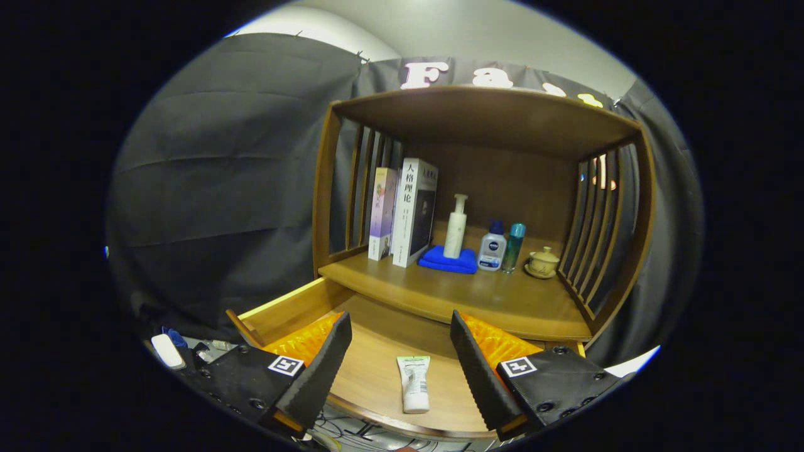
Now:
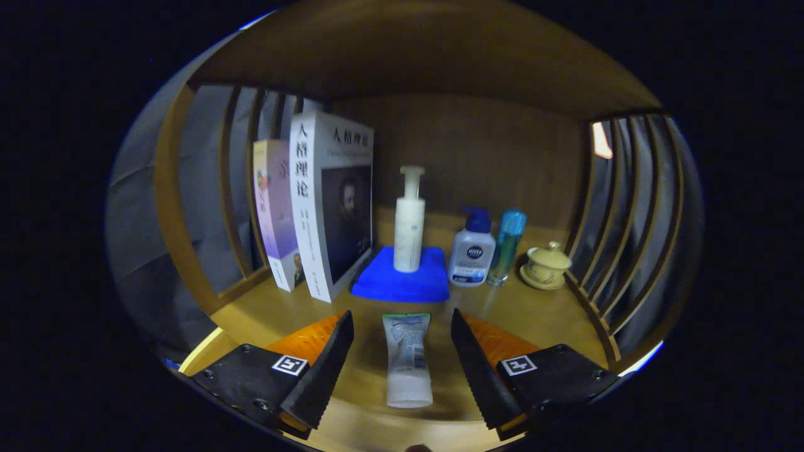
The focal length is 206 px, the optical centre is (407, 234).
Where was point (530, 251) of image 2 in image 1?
[531, 253]
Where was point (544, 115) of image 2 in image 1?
[547, 160]
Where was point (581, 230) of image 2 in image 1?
[570, 239]
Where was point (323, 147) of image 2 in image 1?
[419, 179]
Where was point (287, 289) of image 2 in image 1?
[376, 258]
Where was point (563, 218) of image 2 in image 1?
[558, 232]
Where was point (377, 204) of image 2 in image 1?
[436, 218]
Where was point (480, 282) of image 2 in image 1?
[496, 268]
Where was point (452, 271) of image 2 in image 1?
[479, 258]
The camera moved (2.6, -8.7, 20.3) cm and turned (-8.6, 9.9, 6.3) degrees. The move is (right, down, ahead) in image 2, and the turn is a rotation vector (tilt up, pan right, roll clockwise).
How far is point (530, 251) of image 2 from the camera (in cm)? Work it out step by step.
Same point in image 1: (531, 253)
Lens distortion: too large to triangulate
Depth by eye ≈ 31.6 cm
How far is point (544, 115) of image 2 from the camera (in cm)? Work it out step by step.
Same point in image 1: (547, 160)
Lens distortion: too large to triangulate
Depth by eye ≈ 25.1 cm
